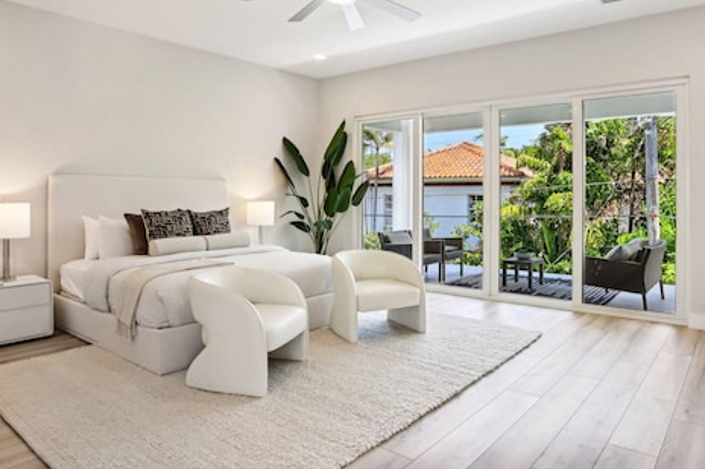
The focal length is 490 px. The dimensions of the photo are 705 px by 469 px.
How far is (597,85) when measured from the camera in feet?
14.9

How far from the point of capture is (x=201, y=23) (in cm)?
460

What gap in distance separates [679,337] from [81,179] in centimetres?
531

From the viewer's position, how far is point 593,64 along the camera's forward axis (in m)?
4.55

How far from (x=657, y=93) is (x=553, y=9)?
1.24 metres

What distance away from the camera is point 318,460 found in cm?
219

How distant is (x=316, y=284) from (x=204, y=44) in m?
3.00

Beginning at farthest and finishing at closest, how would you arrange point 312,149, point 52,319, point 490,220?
point 312,149 → point 490,220 → point 52,319

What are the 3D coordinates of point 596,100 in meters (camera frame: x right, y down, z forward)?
(2.39, -1.31, 4.62)

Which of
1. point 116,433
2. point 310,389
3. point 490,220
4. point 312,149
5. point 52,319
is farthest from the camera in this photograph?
point 312,149

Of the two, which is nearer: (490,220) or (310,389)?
(310,389)

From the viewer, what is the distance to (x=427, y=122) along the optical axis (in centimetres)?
593

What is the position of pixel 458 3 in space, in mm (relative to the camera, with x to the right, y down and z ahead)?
(905, -1974, 4040)

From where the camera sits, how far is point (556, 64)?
15.7 feet

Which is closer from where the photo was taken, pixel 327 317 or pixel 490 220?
pixel 327 317

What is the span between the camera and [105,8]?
4.23m

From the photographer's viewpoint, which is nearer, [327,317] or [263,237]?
[327,317]

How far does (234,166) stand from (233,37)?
153cm

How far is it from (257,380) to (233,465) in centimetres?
68

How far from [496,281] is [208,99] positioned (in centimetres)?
383

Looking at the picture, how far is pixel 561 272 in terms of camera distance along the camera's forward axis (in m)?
5.02

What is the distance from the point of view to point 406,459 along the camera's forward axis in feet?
7.27

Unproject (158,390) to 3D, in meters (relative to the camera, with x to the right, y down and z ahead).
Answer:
(-1.11, 0.89, 2.96)
